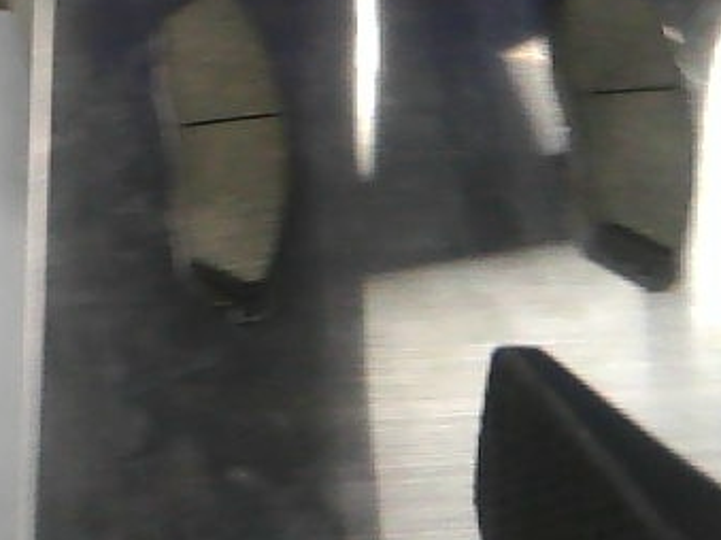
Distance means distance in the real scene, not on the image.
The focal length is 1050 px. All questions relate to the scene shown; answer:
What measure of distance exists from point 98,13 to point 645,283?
0.615 feet

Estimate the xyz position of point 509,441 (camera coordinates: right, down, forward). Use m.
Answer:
(0.015, 0.017, 0.112)

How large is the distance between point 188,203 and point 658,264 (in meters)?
0.14

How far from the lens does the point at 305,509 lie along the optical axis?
287 millimetres

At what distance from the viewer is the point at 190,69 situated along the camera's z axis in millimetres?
317

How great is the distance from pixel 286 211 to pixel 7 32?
1010 millimetres

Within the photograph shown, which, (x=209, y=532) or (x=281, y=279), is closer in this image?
(x=209, y=532)

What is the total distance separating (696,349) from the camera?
1.059ft

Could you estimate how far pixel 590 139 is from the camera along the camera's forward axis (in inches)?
13.13

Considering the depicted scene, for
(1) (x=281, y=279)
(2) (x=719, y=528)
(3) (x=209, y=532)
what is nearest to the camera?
(2) (x=719, y=528)

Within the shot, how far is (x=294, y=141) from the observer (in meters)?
0.32

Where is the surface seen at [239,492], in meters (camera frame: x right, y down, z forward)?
(-0.033, 0.059, 0.285)

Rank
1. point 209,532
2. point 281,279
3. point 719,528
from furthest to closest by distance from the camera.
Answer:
point 281,279 > point 209,532 > point 719,528

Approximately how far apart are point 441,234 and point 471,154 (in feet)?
0.10

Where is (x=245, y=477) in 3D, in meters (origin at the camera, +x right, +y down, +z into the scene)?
(-0.031, 0.055, 0.287)

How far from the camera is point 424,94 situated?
33.6cm

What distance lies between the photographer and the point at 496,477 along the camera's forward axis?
117 mm

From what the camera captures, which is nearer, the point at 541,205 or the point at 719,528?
the point at 719,528

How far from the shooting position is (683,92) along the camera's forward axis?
33.9 cm

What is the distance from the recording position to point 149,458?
284 mm

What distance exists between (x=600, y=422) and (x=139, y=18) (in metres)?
0.26

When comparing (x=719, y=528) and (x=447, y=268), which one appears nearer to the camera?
(x=719, y=528)

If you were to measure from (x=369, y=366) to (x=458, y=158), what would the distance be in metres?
0.07
